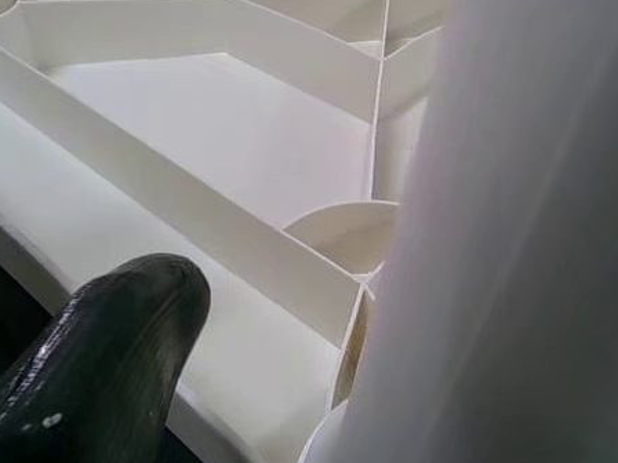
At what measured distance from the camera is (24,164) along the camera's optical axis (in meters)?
0.185

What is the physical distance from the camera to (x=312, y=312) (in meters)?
0.140

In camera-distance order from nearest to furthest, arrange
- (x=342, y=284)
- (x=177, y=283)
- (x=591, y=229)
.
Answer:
1. (x=591, y=229)
2. (x=177, y=283)
3. (x=342, y=284)

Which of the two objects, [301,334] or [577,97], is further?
[301,334]

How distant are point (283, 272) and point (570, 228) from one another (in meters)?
0.095

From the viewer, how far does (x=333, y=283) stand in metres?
0.130

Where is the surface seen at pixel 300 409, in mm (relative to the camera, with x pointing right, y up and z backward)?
(-2, -38, -121)

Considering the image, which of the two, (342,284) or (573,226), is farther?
(342,284)

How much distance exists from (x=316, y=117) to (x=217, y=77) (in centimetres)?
5.3

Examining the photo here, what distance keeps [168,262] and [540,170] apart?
0.056 meters

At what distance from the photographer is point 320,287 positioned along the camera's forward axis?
13.4cm

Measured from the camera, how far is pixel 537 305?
59mm

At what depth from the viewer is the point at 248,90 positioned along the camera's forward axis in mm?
245

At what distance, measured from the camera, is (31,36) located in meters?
0.241

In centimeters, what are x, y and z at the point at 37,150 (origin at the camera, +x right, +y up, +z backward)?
(-9.3, 2.8, -19.4)

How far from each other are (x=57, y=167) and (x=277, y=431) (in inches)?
4.83

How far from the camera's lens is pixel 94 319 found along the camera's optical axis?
0.069 metres

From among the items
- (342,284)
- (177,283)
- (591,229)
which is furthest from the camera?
(342,284)

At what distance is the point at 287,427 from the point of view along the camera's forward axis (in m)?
0.117

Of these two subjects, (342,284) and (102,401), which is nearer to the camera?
(102,401)

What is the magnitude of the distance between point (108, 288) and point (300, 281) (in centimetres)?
6.9

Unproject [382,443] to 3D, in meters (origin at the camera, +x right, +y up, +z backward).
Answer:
(0.010, -0.028, -0.076)
